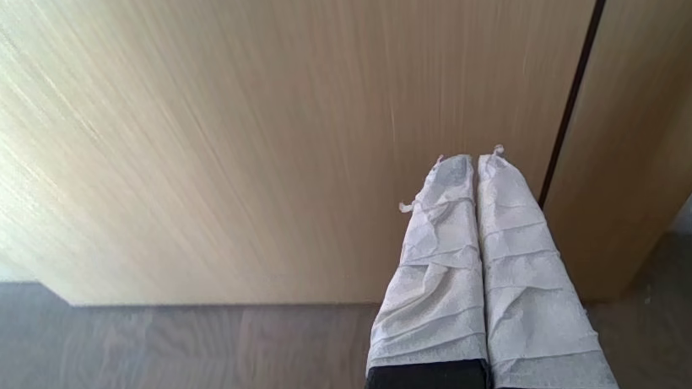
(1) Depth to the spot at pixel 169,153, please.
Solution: 0.523 metres
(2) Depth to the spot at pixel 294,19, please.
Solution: 0.384 metres
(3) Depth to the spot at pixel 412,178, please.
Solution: 0.519 metres
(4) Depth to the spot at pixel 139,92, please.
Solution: 0.459 metres
